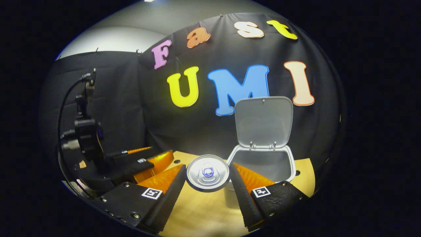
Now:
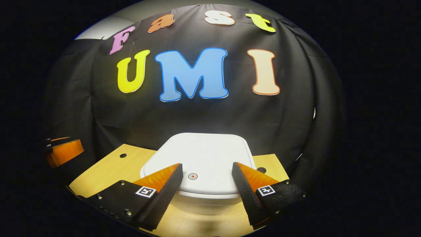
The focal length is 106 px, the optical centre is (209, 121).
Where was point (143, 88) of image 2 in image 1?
[198, 102]
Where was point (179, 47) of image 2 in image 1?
[226, 65]
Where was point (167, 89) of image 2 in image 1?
[222, 105]
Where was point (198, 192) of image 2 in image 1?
hidden
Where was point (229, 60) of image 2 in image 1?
[271, 75]
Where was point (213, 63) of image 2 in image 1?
[259, 79]
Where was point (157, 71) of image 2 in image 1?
[211, 88]
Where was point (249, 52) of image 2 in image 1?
[285, 65]
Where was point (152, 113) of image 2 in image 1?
[208, 124]
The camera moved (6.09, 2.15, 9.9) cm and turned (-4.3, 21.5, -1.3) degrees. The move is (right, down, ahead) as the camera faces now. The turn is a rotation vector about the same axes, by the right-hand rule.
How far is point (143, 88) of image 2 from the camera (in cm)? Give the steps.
Match in image 1: (198, 102)
Lens distortion: too large to triangulate
Depth ≈ 47.2 cm
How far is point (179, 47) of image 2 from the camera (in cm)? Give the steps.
Match in image 1: (226, 65)
Lens distortion: too large to triangulate
Depth ≈ 39.5 cm
